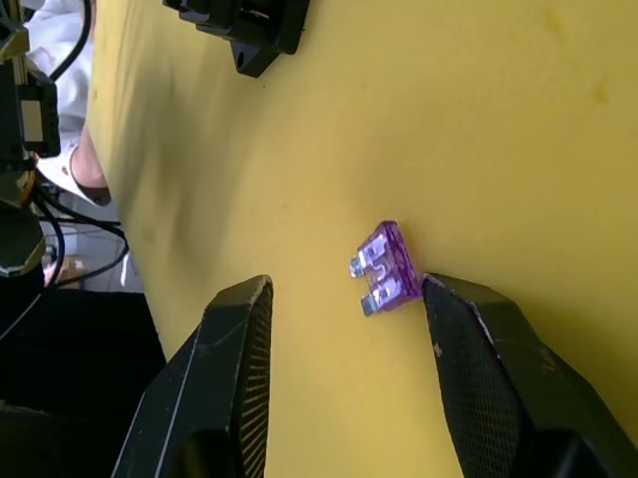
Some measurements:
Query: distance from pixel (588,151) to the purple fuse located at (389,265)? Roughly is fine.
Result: 0.04 m
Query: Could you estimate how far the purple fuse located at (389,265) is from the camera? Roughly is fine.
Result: 0.11 m
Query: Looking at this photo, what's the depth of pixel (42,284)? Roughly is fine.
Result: 0.44 m
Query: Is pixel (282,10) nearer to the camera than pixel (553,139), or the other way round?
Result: pixel (553,139)
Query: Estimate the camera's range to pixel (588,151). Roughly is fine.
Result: 0.08 m
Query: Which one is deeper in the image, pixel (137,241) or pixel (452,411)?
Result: pixel (137,241)
